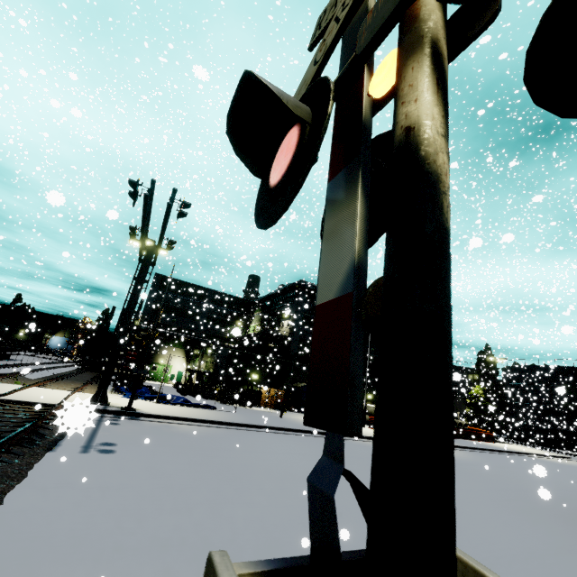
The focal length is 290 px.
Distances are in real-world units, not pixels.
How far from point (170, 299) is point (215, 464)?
126 ft

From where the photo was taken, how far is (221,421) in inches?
606

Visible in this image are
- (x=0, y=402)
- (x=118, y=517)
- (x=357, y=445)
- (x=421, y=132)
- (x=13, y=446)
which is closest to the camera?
(x=421, y=132)

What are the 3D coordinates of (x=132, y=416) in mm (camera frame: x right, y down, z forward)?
(-7298, 6029, 13539)

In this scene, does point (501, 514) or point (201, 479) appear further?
point (501, 514)

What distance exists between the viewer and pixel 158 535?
4691mm

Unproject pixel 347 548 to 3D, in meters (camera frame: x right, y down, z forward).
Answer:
(1.08, 4.76, 5.28)

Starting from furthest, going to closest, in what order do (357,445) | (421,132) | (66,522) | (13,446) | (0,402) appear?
(357,445)
(0,402)
(13,446)
(66,522)
(421,132)

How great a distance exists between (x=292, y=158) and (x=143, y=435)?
1261 cm

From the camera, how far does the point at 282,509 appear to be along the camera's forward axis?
644 centimetres

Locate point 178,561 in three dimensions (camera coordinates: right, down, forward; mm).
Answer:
(-1585, 3914, 4141)

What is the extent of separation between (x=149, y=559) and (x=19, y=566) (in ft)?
4.91

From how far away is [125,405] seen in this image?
50.2ft

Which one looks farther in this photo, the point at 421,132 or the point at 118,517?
the point at 118,517

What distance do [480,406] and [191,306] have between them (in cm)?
5424

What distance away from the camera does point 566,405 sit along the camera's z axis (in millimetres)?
43188

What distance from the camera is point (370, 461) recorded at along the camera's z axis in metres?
13.2

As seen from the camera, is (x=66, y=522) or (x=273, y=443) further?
(x=273, y=443)

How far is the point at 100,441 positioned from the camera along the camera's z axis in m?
9.18

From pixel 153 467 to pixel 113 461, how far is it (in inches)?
42.3

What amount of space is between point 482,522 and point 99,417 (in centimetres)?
1426

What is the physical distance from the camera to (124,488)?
6.18 m

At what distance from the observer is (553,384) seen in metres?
45.1
